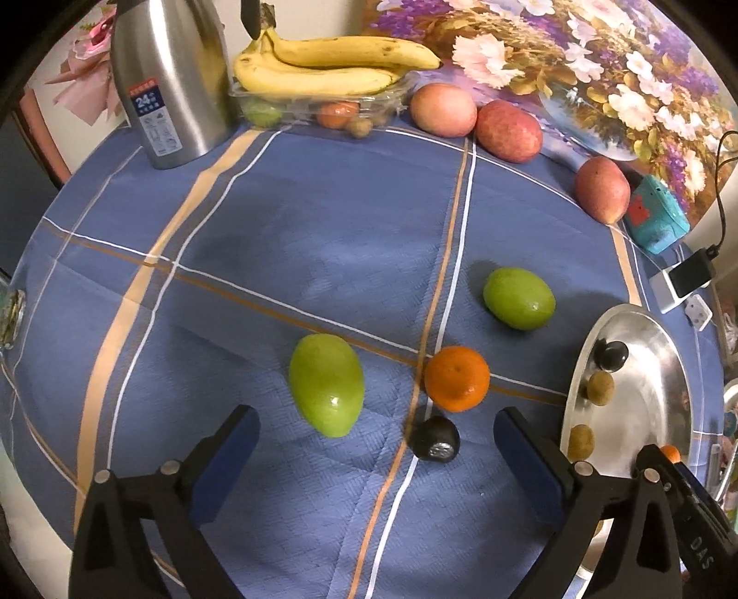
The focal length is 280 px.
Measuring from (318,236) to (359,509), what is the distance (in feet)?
0.583

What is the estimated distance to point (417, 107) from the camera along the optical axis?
227 millimetres

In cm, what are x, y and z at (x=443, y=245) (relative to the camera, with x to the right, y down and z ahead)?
(5.1, -5.7, 19.6)

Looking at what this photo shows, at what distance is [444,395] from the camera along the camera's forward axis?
0.457 feet

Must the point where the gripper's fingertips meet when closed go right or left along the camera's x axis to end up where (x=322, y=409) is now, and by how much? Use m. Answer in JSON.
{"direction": "left", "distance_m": 0.024}

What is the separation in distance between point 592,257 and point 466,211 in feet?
0.462

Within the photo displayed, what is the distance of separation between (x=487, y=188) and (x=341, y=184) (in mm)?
133

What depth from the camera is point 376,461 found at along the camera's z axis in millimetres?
144

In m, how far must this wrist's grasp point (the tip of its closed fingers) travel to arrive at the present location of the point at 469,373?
0.051

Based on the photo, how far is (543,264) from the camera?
20.0cm

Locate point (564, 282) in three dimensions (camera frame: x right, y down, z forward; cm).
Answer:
(15.9, -3.5, 19.6)

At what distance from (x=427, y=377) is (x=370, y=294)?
0.064 m

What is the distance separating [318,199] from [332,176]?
0.101ft

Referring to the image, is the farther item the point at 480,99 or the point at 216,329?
the point at 480,99

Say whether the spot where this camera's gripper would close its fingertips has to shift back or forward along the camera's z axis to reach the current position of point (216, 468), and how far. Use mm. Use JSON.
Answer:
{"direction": "back", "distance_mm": 63}

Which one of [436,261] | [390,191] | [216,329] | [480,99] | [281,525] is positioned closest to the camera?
[281,525]

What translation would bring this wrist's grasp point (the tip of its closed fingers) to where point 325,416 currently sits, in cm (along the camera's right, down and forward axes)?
(-2.2, 0.9, -0.4)

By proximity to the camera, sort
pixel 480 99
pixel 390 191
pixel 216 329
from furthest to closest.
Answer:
pixel 480 99 > pixel 390 191 > pixel 216 329

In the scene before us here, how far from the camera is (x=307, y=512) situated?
13.1 cm

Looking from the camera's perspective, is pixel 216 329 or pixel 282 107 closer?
pixel 216 329

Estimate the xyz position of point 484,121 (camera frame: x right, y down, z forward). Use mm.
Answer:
(117, -213, 224)

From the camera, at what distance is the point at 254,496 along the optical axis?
0.130 metres

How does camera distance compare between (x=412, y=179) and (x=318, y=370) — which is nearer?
(x=318, y=370)

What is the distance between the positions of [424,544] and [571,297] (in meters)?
0.212

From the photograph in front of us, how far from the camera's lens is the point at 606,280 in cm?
20.2

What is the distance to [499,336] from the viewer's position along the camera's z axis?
176 mm

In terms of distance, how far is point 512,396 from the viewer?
0.534 ft
